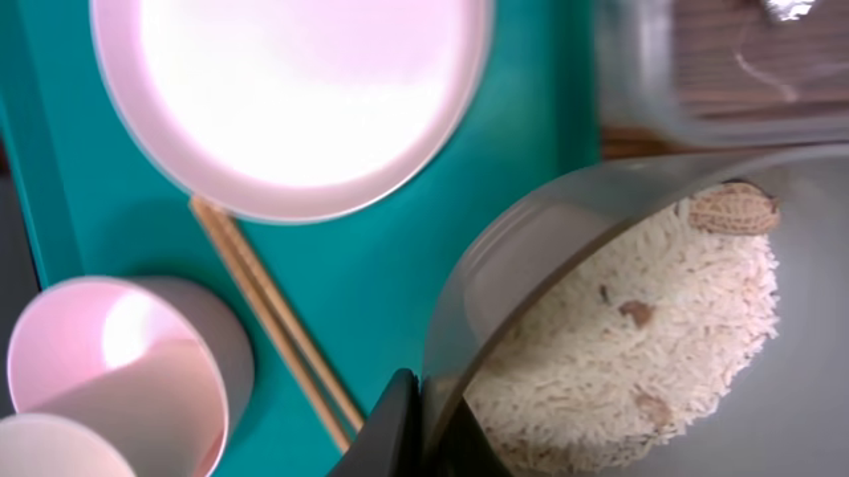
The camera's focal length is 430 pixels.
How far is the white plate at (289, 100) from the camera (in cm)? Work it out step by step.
True span ≈ 16.8 cm
Edge pixels: (120, 111), (463, 111)
Span in the image = 463 - 120 = 343 px
Distance from the camera = focal length · true span / span in the image = 430 · 16.8 / 343 = 21.1 cm
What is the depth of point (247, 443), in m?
0.26
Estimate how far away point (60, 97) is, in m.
0.24
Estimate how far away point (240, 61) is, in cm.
21.6
